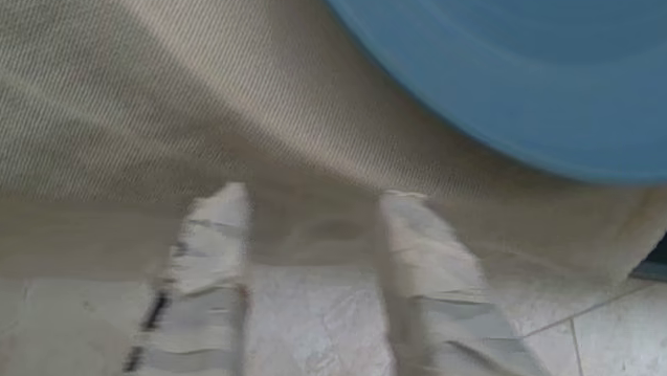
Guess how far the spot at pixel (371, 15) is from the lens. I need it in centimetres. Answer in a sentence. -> Measured from the camera, the spot at pixel (371, 15) is 14.6 cm away.
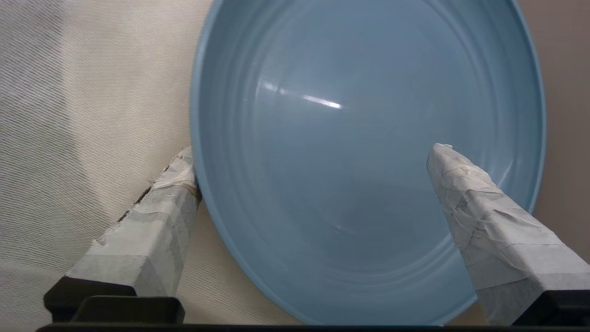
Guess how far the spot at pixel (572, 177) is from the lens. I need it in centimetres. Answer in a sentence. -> Measured from the camera, the spot at pixel (572, 177) is 17.4 cm away.
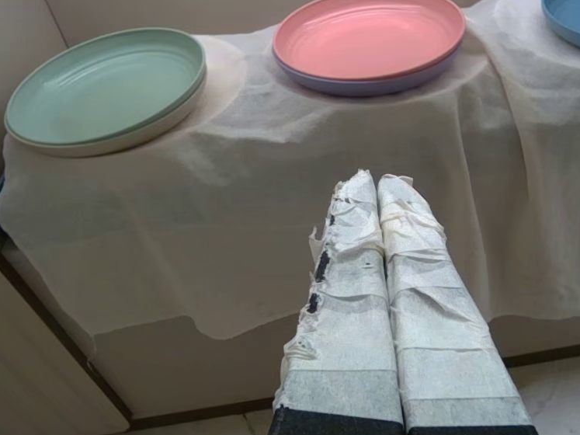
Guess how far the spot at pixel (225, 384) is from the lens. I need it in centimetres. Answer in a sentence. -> Measured from the camera, the spot at pixel (225, 384) is 72.7 cm away.
